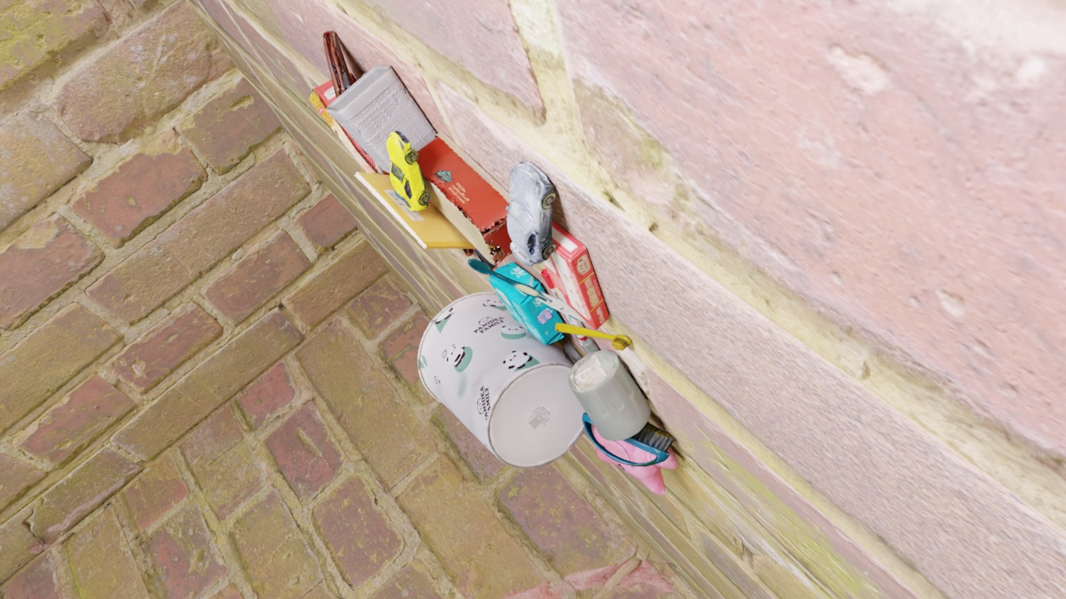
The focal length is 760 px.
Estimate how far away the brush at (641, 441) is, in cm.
114.0
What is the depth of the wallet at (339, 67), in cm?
107.9
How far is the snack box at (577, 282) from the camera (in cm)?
89.1
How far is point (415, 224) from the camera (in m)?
1.028
